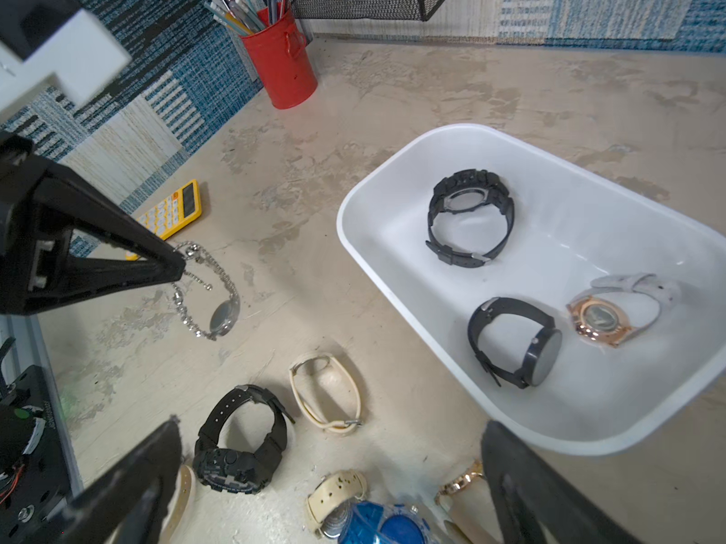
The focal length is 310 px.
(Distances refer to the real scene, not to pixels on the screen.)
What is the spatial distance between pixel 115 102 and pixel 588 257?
71.7 centimetres

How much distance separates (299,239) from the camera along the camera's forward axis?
375 mm

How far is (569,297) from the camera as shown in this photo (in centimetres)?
26.5

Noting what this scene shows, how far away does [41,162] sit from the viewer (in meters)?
0.144

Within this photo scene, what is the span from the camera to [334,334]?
300 millimetres

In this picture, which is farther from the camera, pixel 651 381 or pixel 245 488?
pixel 245 488

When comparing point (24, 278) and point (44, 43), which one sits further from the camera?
point (24, 278)

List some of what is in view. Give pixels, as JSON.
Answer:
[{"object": "white tub", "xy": [354, 250]}]

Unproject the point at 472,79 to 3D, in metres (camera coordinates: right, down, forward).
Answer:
(0.149, -0.250, 0.442)

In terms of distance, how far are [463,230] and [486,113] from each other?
0.173 m

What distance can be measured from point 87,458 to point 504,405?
408 millimetres

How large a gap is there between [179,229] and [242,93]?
39.2cm

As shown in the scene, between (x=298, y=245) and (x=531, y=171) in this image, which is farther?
(x=298, y=245)

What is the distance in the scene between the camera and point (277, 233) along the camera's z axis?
39.0 cm

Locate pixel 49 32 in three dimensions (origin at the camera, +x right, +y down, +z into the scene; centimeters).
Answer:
(-12.4, -8.8, 10.7)

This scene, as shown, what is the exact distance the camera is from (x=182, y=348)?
0.337 meters

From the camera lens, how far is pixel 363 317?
30.2cm

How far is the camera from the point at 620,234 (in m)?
0.241
